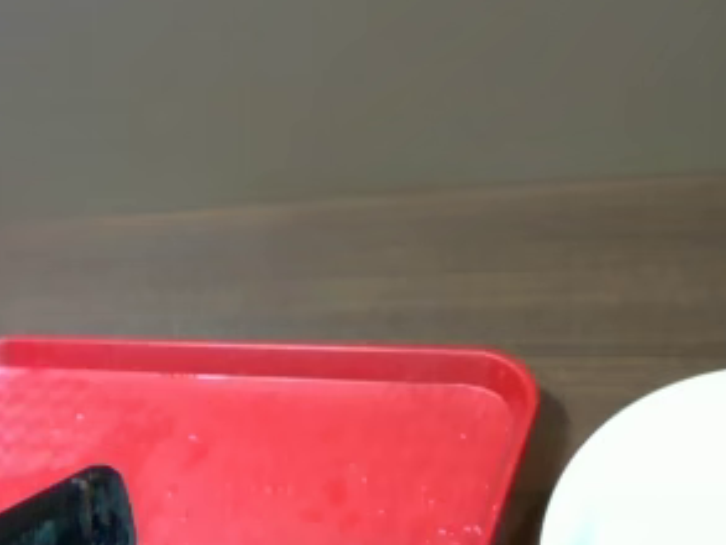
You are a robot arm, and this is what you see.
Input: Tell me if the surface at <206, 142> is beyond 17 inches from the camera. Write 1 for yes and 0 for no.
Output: 1
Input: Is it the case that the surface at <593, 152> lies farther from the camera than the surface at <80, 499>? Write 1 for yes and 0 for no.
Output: 1
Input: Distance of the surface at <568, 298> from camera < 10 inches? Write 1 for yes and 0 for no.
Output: 0
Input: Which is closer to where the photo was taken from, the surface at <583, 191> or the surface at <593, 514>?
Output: surface at <593, 514>
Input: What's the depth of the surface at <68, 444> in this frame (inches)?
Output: 18.6
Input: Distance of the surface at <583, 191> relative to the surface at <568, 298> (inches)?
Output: 6.0
